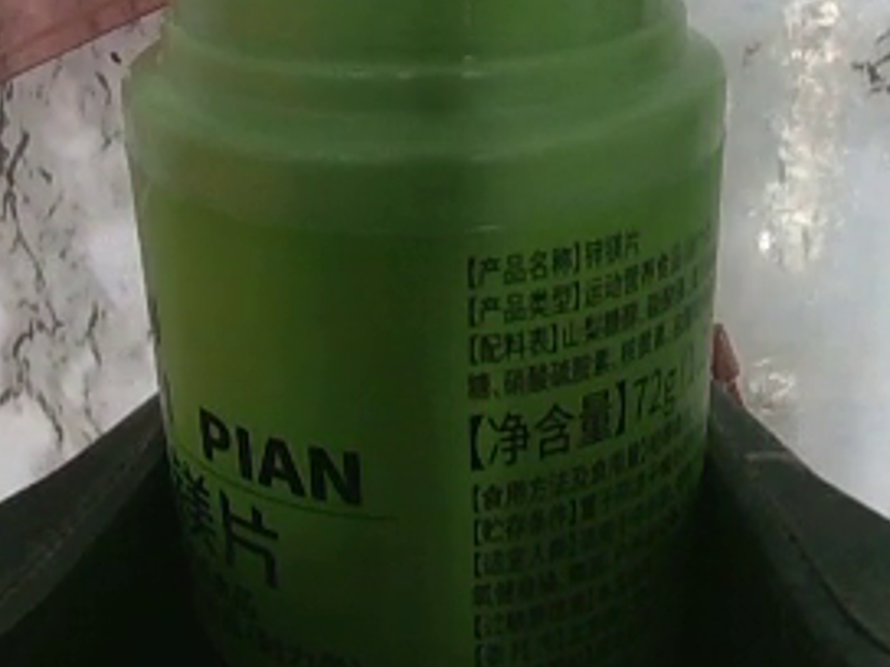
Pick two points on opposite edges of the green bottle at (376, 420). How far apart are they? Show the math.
Actual span ≈ 4.4 cm
Edges: (168, 420), (705, 420)
Span in pixels = 705 - 168 = 537 px
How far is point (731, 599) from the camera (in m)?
0.105
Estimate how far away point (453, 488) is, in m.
0.093
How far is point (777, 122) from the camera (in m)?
0.187
